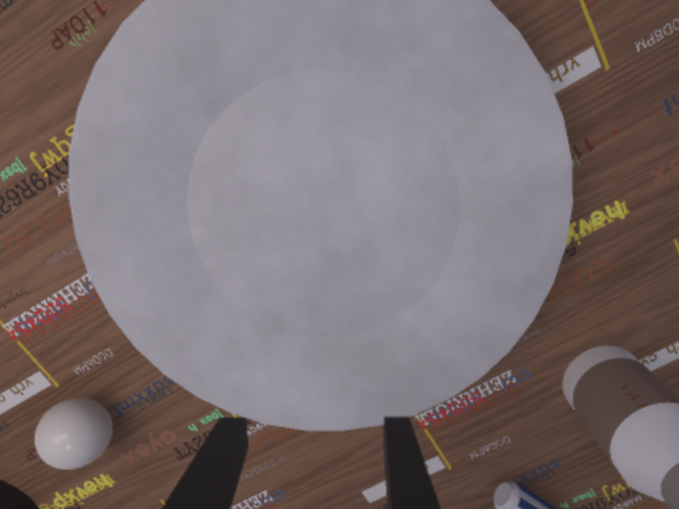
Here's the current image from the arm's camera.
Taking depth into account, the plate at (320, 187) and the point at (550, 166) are 11.8 cm apart.
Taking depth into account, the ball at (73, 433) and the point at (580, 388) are 28.8 cm apart.
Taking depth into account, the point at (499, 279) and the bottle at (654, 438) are 10.3 cm apart.
